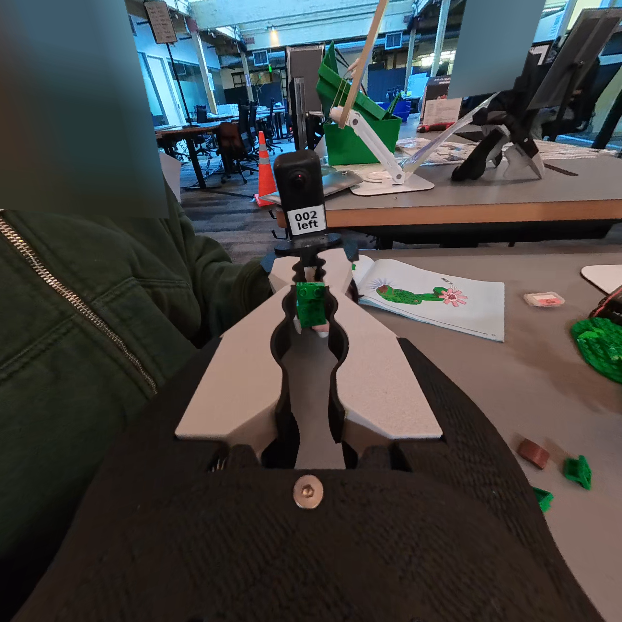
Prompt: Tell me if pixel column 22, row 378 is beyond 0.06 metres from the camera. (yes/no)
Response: Yes.

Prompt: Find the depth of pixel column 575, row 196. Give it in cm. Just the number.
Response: 42.8

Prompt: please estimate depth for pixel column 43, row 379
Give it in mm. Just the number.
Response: 159

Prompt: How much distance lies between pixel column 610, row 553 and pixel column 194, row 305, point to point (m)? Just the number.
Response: 0.382

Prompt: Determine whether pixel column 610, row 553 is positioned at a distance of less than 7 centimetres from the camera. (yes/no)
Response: No.

